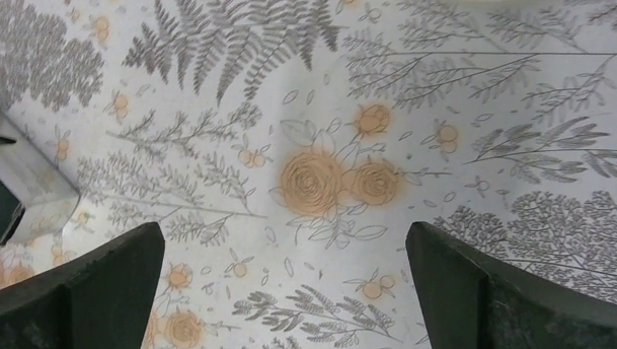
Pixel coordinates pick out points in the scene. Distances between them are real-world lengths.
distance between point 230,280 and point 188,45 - 0.166 m
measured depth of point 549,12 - 0.252 m
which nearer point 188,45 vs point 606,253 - point 606,253
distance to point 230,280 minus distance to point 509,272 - 0.200 m
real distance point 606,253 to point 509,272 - 0.193 m
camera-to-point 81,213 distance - 0.326 m
